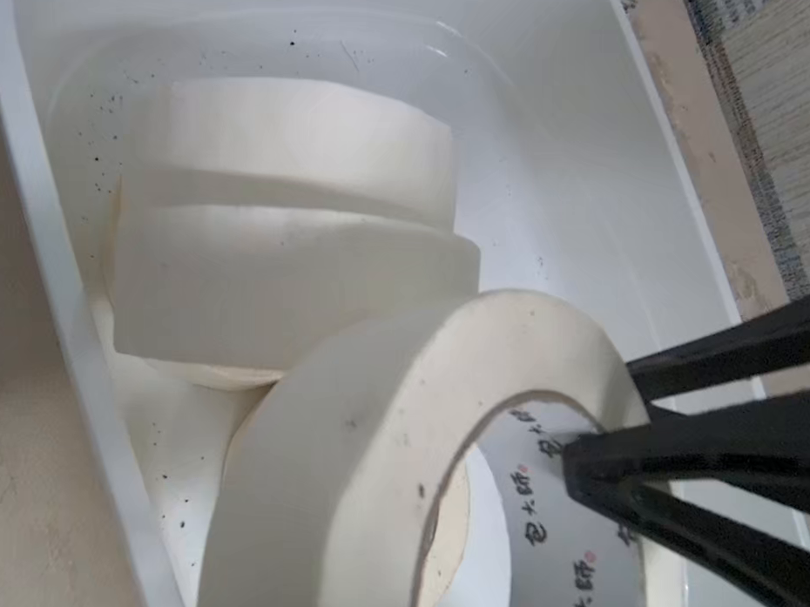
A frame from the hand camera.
What distance is the topmost roll @ (x=236, y=139) from the camera at? I need it in centimeters.
=> 16.0
What's the biggest dimension of the topmost roll @ (x=236, y=139)? I need it in centimeters.
=> 9.7
